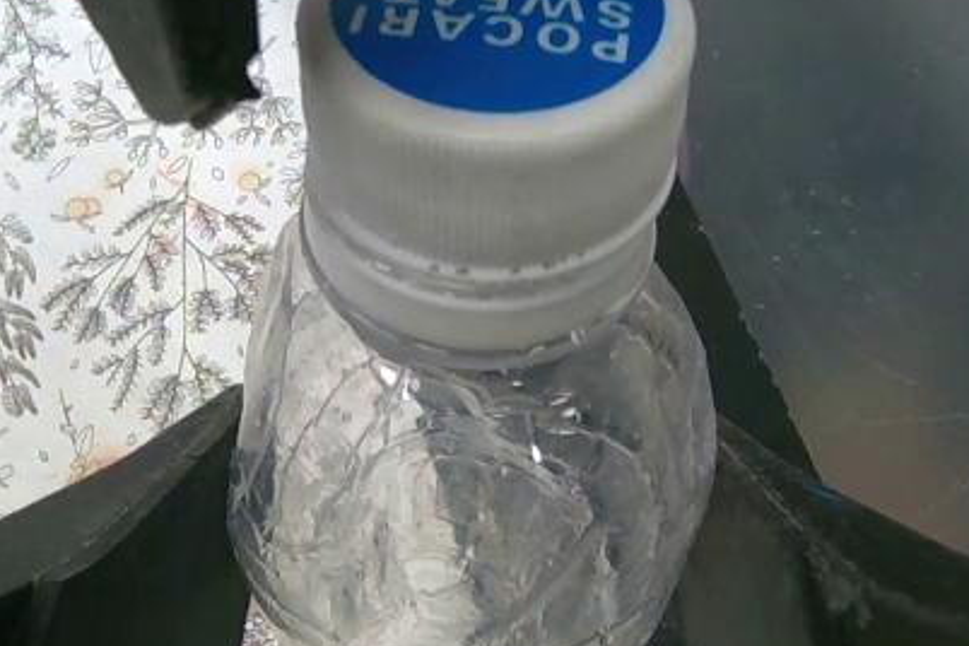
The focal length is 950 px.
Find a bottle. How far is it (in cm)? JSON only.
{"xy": [476, 466], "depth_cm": 9.3}
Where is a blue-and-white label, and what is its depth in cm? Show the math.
Location: (480, 8)
Endpoints: (331, 8), (664, 8)
Span in the image = 664 - 331 = 333 px
Physical span ≈ 2.4 cm
Depth = focal length · physical span / span in the image = 950 · 2.4 / 333 = 6.8 cm
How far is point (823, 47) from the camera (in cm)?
47.9
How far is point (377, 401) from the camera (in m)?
0.09
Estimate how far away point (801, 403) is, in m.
0.38
